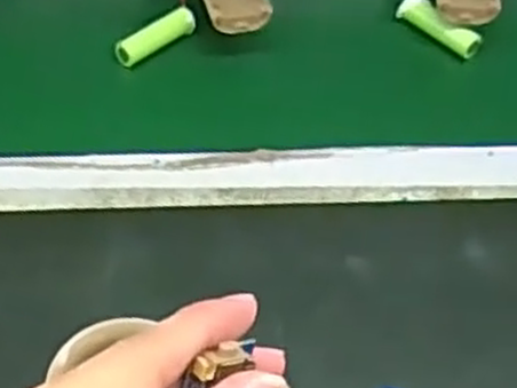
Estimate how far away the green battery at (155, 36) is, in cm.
51.9
